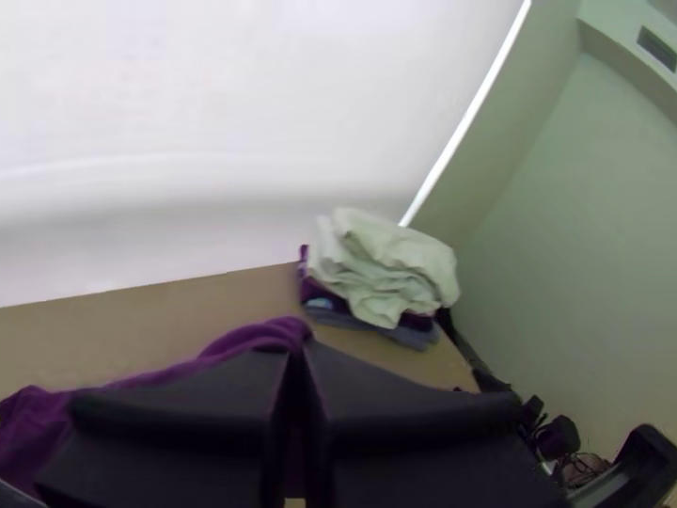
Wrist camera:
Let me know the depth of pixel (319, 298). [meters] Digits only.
0.654

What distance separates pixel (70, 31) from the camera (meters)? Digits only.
0.227

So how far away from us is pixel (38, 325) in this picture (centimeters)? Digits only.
35.0

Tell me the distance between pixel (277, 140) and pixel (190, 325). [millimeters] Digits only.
383

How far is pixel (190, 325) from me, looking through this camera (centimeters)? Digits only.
51.2

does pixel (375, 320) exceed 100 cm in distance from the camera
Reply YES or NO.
NO.

